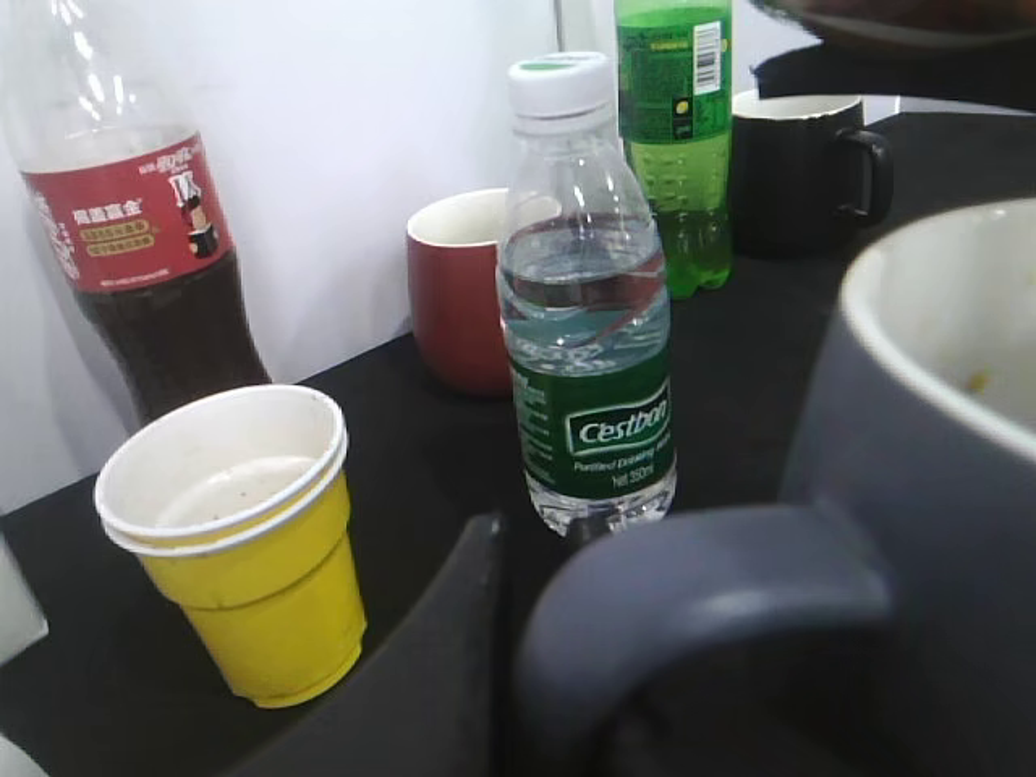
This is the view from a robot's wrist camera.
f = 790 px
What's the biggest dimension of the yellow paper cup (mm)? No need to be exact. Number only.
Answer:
96
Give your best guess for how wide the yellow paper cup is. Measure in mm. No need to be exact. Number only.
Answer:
58
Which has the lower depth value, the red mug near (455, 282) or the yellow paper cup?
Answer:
yellow paper cup
